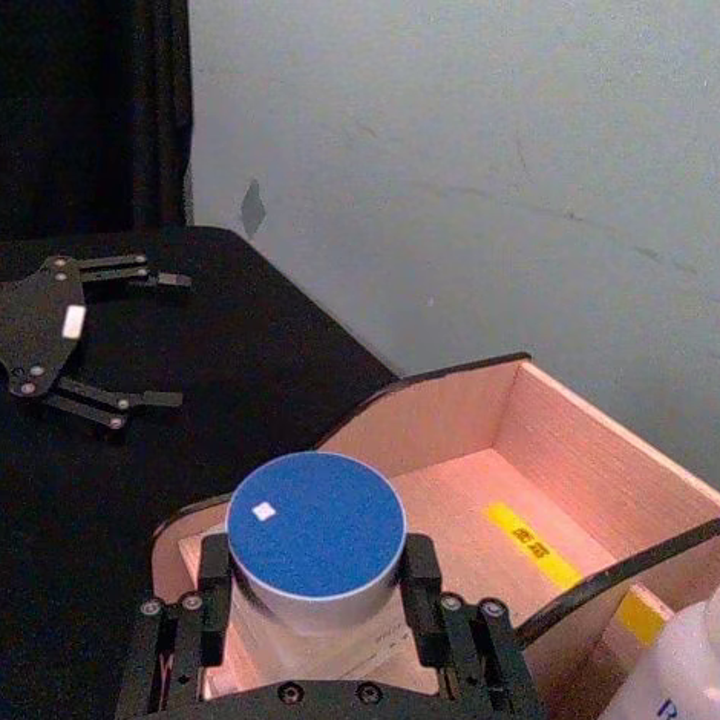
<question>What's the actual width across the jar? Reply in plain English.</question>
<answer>The breadth of the jar is about 45 mm.</answer>
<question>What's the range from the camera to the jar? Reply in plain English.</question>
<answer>The jar has a depth from the camera of 153 mm.</answer>
